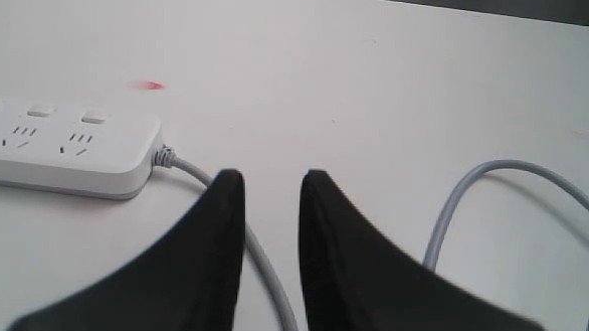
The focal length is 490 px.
In this image, the power strip sits on the gripper's left.
Ignoring sideways offset, the power strip is ahead of the fingertips along the gripper's pointing direction by 21.6 centimetres.
